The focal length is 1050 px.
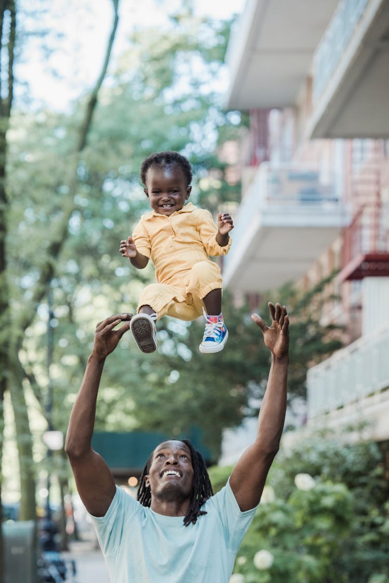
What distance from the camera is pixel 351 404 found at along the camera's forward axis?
17.0 meters

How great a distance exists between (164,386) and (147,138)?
19.9ft

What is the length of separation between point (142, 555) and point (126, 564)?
2.8 inches

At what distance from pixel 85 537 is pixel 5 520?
35720mm

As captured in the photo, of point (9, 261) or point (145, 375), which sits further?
point (145, 375)

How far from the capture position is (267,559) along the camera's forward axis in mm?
10328

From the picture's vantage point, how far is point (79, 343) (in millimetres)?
24859

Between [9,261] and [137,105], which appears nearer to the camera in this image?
[9,261]

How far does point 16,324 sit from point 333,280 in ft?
29.4

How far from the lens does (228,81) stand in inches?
1006

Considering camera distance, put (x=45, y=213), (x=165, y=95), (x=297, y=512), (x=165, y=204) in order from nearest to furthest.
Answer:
(x=165, y=204)
(x=297, y=512)
(x=45, y=213)
(x=165, y=95)

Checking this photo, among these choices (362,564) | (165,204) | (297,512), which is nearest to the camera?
(165,204)

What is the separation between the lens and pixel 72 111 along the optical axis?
70.0 feet

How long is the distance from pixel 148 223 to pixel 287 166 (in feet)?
58.2

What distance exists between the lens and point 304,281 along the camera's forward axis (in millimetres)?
28375

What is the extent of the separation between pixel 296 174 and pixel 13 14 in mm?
8258

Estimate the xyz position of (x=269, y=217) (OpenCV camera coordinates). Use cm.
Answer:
(148, -144, 2061)

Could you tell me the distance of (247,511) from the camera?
13.8ft

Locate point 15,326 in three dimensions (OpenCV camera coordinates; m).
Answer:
(-2.46, 0.48, 14.50)

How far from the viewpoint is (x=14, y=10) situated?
45.9 ft

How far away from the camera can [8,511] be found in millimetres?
37719

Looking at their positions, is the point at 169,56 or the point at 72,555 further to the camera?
the point at 72,555

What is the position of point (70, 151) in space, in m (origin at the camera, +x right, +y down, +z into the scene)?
(-2.35, -2.66, 19.97)
